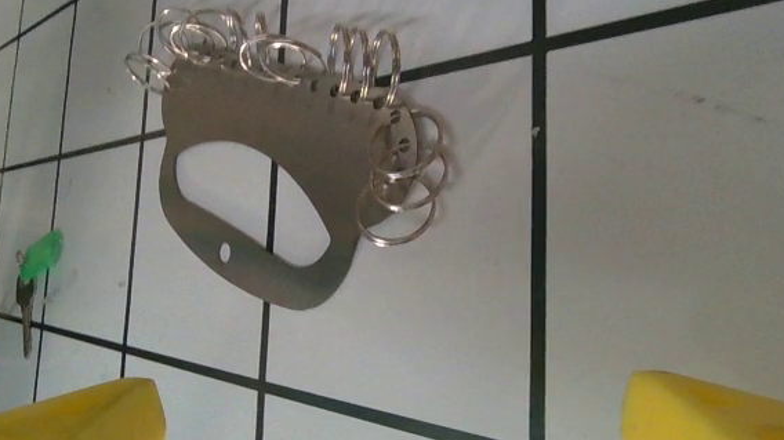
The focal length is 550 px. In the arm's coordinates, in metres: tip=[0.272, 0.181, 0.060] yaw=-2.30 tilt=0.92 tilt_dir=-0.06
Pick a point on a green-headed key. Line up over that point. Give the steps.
Green-headed key: pixel (36, 257)
Going straight down, the gripper lands at: (522, 376)
Gap right in the picture ≈ -0.298 m
Gap up in the picture ≈ 0.051 m
Picture right, in the arm's axes = (cos(yaw), sin(yaw)) = (cos(-2.30), sin(-2.30)) = (-0.666, -0.746)
Picture up, in the arm's axes = (-sin(yaw), cos(yaw)) = (0.746, -0.666)
Move = gap right × picture right + gap up × picture up = -0.298 × (-0.666, -0.746) + 0.051 × (0.746, -0.666) = (0.237, 0.188) m
New position = tip + move = (0.272, 0.181) + (0.237, 0.188) = (0.509, 0.369) m
Distance to move = √(0.237² + 0.188²) = 0.303 m
Lined up before moving (within 0.02 m)? 0.303 ≥ 0.02, so no
